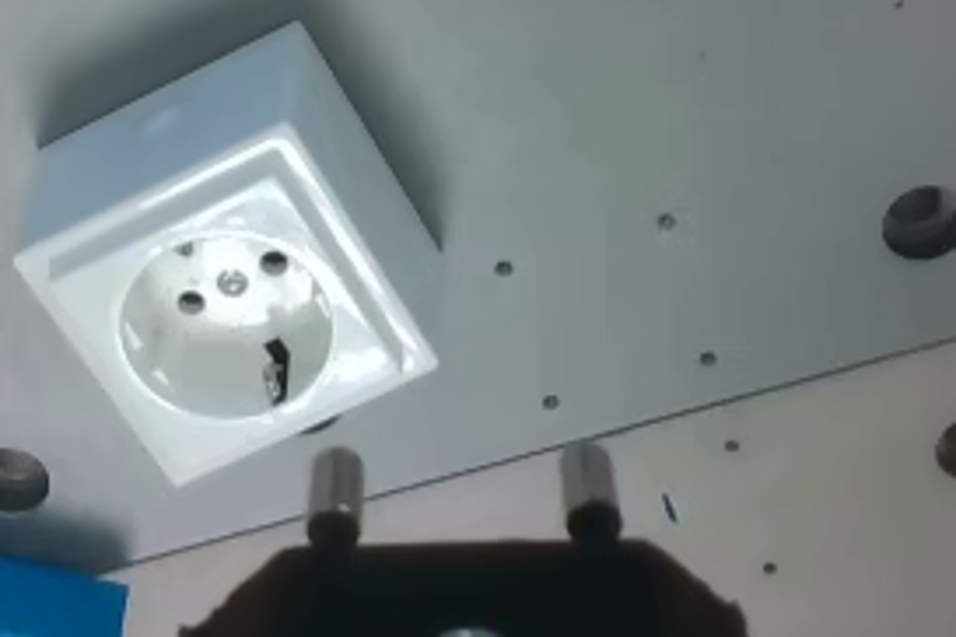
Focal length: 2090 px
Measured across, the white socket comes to 7 cm.
